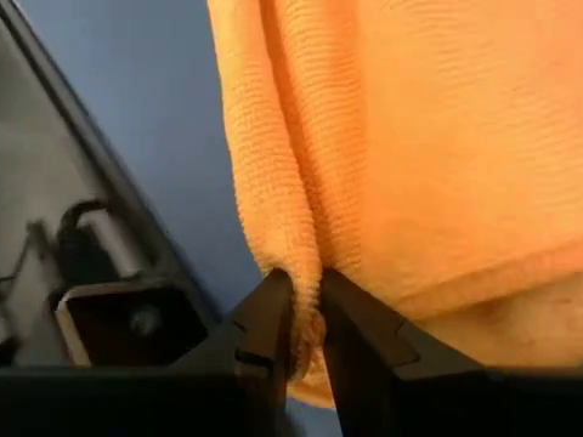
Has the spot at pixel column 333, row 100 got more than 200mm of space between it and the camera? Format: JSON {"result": false}
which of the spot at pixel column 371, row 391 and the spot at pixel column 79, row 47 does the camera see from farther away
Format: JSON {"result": "spot at pixel column 79, row 47"}
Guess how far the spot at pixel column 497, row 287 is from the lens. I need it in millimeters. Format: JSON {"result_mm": 104}
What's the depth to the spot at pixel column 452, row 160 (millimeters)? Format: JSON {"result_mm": 111}
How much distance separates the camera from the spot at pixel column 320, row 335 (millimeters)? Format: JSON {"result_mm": 97}
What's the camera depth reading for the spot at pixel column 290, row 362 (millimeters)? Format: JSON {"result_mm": 94}
